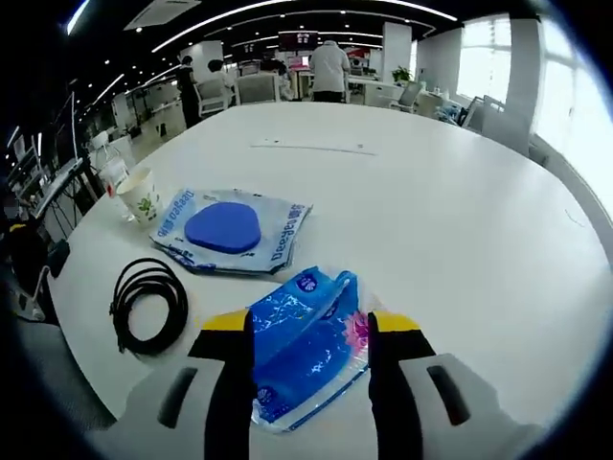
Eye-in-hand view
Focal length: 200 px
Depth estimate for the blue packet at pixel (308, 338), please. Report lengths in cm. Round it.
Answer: Approx. 14 cm
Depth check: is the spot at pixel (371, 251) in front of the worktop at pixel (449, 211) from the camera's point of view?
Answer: Yes
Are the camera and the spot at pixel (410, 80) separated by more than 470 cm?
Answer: No
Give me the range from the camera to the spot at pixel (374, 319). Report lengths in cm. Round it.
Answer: Approx. 9 cm
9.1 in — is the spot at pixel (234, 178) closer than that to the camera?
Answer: No
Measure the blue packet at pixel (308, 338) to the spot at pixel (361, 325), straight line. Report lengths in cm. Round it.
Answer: Approx. 5 cm
